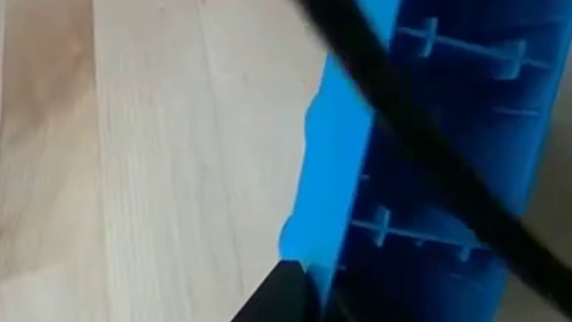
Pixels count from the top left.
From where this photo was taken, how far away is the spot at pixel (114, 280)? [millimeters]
I'd say 179mm.
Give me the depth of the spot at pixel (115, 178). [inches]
The depth is 7.8in.
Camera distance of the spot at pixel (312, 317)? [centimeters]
About 9.0cm.
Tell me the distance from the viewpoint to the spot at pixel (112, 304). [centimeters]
Roughly 17.5cm from the viewpoint.
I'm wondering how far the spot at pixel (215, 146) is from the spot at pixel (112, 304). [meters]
Roughly 0.063m in a straight line.
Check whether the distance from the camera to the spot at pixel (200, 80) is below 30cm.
Yes
